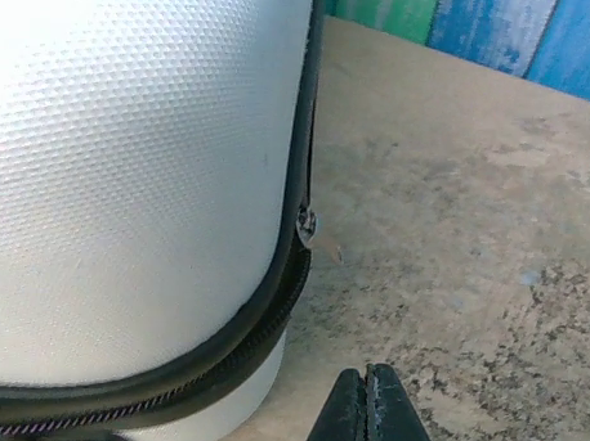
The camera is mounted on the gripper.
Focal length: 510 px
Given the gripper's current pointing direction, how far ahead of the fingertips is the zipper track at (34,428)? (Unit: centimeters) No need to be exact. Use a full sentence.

In the pointing direction, the distance still to close between the jaws and the zipper track at (34,428) is 1cm.

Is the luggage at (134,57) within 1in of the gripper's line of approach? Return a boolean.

False

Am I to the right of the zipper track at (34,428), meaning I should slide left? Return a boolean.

True

